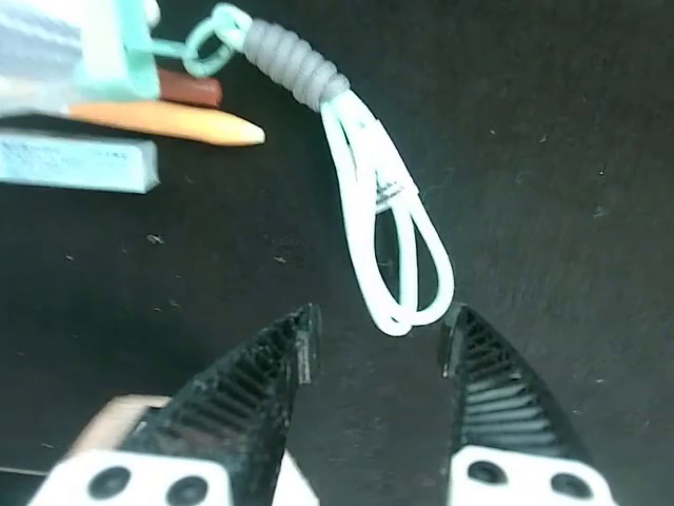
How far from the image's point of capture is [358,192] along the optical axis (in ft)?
0.602

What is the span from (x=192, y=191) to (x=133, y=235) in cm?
3.3

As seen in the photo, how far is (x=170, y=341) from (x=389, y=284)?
103 mm

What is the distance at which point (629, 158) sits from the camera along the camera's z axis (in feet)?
0.656

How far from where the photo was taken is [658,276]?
8.63 inches

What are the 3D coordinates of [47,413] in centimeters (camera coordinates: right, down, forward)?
(-13.8, 8.1, 23.0)

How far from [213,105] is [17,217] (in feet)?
0.312

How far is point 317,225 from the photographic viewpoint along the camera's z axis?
0.665ft

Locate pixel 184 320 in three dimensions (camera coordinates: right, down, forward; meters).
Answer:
(-0.068, 0.034, 0.216)

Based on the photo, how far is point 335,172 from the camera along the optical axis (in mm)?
196

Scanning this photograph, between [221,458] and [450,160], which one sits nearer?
[221,458]

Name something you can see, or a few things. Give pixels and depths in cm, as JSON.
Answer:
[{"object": "strap", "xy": [381, 216], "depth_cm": 20.3}]

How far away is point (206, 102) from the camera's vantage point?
0.178 metres

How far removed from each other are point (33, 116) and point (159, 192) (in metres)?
0.052

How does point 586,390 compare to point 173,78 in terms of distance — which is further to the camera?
point 586,390

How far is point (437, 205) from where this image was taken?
0.664 ft

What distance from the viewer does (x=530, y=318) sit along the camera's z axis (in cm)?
22.3
